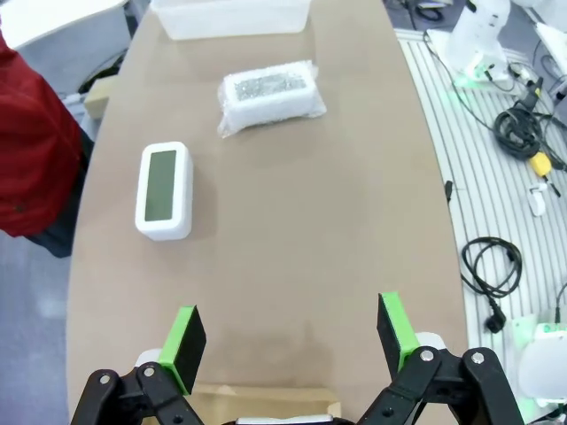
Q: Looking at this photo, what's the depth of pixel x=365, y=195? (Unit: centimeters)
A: Pixel x=365, y=195 sits 47 cm from the camera.
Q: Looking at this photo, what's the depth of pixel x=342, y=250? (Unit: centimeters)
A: Pixel x=342, y=250 sits 44 cm from the camera.
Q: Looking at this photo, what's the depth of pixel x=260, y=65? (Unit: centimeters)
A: Pixel x=260, y=65 sits 56 cm from the camera.
